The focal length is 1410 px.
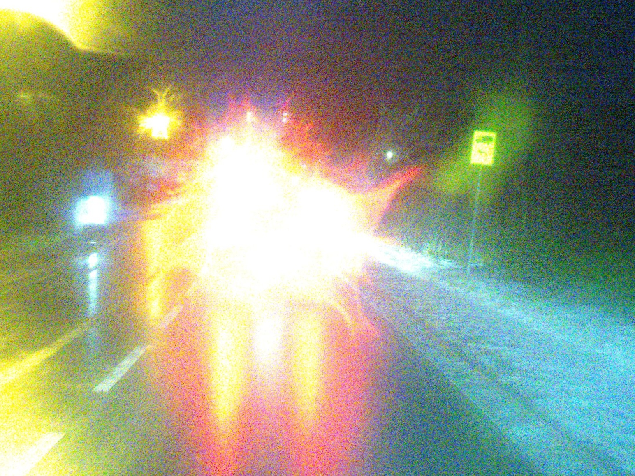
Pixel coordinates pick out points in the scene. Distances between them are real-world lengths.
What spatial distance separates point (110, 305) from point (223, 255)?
121 feet

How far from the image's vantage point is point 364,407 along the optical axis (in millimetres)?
10887

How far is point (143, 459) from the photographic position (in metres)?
8.58

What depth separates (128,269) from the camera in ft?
192

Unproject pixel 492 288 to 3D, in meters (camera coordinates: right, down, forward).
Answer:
(3.02, 0.87, 24.31)

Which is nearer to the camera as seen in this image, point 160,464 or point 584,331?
point 160,464

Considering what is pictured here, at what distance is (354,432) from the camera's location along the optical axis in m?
9.86

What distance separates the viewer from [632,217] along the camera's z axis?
36.0m

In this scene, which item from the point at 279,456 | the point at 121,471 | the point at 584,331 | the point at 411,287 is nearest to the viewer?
the point at 121,471

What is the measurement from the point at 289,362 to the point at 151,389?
10654 millimetres

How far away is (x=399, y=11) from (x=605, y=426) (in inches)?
1499

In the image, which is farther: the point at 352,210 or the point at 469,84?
the point at 352,210

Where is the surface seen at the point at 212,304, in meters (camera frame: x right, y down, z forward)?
(-1.68, 1.05, 22.48)

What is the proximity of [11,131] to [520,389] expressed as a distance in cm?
3409

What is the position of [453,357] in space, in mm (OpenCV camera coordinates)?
(1431, 1252, 14827)

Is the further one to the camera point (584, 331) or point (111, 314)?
point (111, 314)

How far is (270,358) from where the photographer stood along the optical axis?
22.6 metres

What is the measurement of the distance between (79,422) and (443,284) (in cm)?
1707

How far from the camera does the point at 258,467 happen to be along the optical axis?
27.9 feet

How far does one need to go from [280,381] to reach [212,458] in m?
13.8

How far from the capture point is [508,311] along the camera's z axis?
1985cm

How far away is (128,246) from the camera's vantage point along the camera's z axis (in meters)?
59.0

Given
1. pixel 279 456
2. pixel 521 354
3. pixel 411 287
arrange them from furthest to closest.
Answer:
1. pixel 411 287
2. pixel 521 354
3. pixel 279 456
